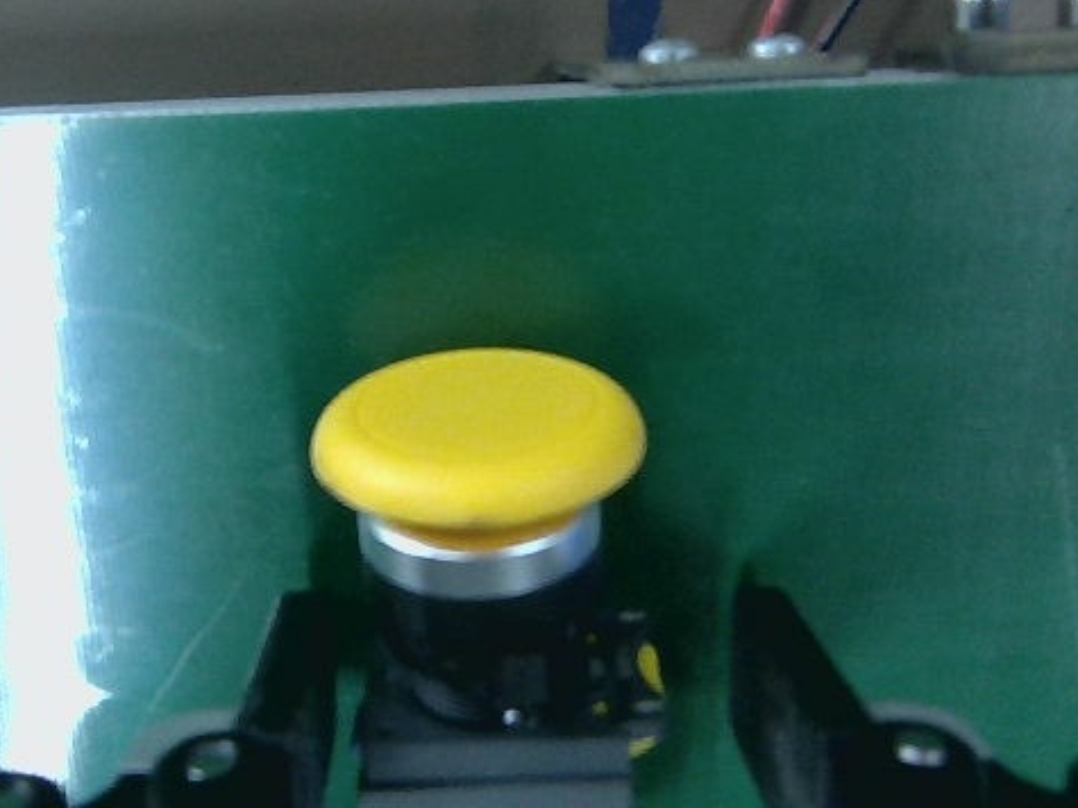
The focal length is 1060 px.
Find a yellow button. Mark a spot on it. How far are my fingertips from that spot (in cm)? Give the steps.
Where the fingertips would meet: at (529, 643), depth ≈ 16.0 cm
Yellow button: at (459, 445), depth ≈ 12.2 cm
Forward = object depth - fingertip depth = 12.2 - 16.0 = -3.8 cm
Right of the fingertips ≈ -1.1 cm
Down from the fingertips ≈ -3.6 cm
Distance = √(forward² + right² + down²) = √((-3.8)² + (-1.1)² + (-3.6)²) = 5.3 cm
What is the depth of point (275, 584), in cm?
15.5
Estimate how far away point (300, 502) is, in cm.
15.2
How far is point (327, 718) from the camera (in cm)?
14.3
